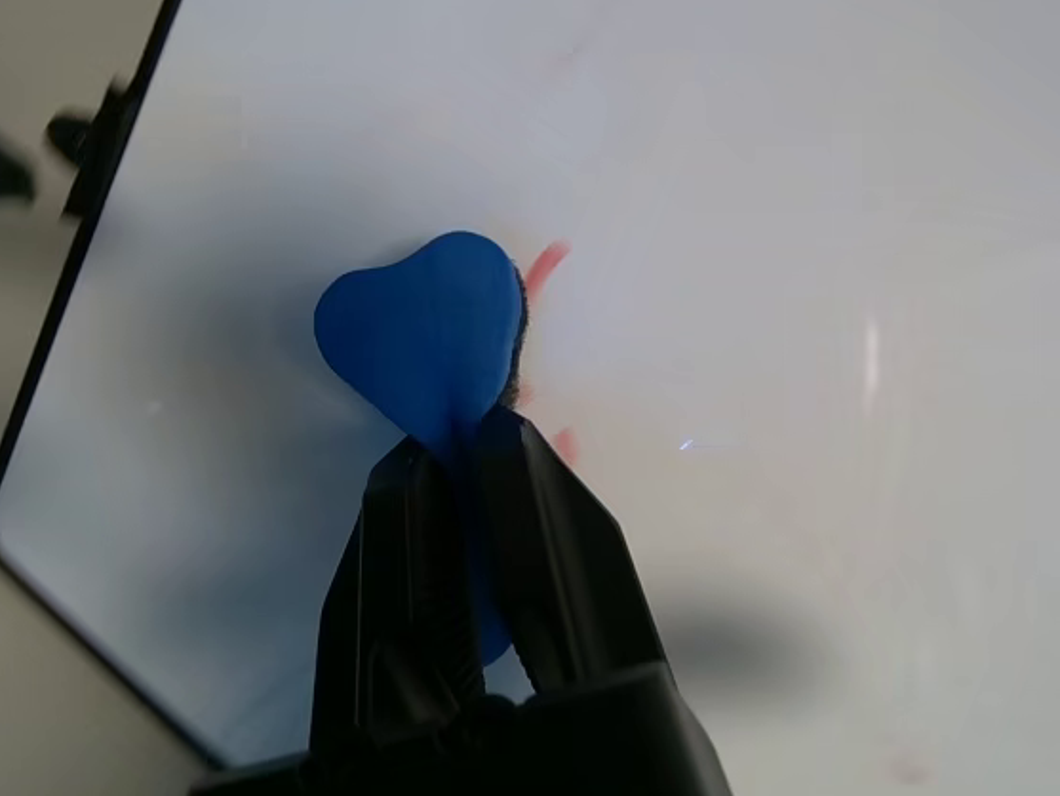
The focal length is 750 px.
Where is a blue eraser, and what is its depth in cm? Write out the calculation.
Pixel: (423, 324)
Edge pixels: (376, 407), (509, 260)
Apparent size = √((509 - 376)² + (407 - 260)²) = 198 px
Physical size ≈ 3.3 cm
Depth = focal length · physical size / apparent size = 750 · 3.3 / 198 = 12.5 cm
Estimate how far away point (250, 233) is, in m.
0.167
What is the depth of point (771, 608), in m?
0.140
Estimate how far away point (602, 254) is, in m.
0.146
